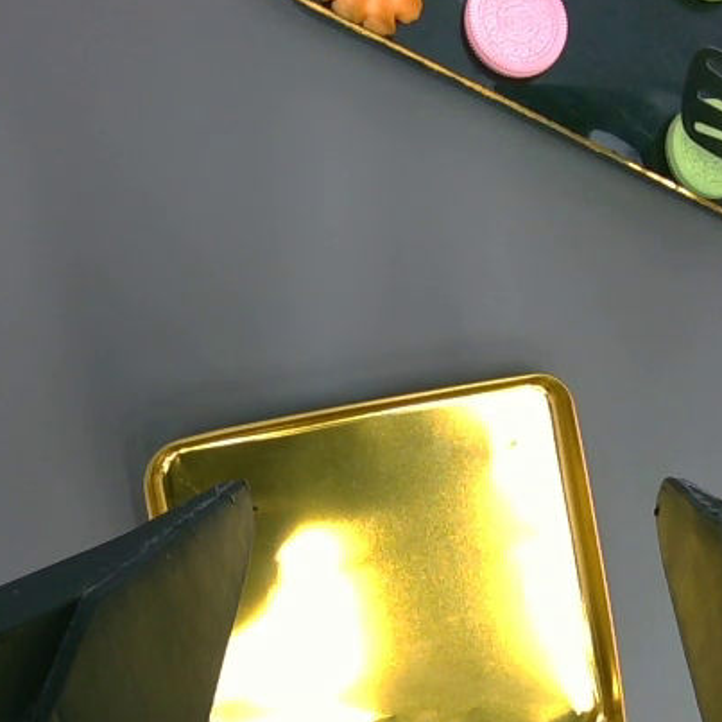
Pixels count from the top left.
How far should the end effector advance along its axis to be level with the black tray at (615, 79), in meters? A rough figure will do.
Depth-wise, along the approach, the black tray at (615, 79) lies in front of the fingers by 0.23 meters.

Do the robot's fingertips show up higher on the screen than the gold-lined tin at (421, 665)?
Yes.

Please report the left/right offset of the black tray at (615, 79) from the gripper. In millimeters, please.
The arm's lateral step to align the jaws with the black tray at (615, 79) is 71 millimeters to the right.

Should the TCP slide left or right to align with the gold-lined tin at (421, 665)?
In this image, the gold-lined tin at (421, 665) sits on the gripper's left.

